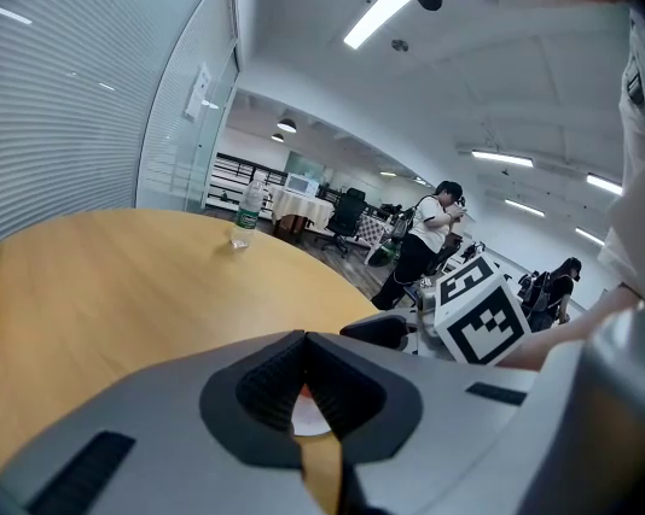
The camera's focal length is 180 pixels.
Determine whether point x=242, y=128 or point x=209, y=139 is closer to the camera.
Point x=209, y=139.

Taking point x=371, y=284 as the closer one, how much farther is point x=304, y=158?
1.44 metres.

Between point x=372, y=194 and point x=271, y=223, which is further from where the shot was taken?
Point x=372, y=194.

What distance is point x=344, y=205 from the camera at?
3.01 metres.

